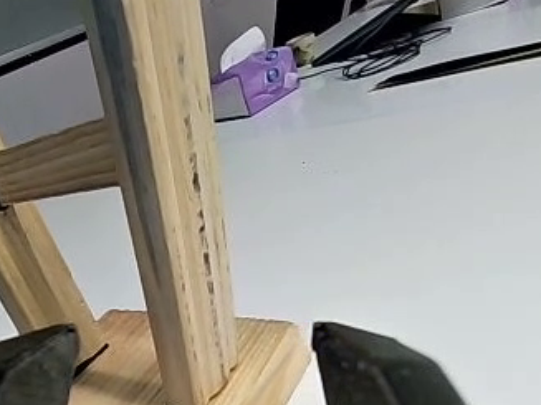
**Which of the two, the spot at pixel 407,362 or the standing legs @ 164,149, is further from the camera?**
The standing legs @ 164,149

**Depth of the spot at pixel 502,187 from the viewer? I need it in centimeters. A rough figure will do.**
33cm

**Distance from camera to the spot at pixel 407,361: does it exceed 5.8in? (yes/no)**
No

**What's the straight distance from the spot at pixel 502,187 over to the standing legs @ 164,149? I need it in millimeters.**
248mm

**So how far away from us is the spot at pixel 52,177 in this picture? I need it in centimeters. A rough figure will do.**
20cm

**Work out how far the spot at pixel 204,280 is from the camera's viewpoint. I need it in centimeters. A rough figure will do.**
18cm

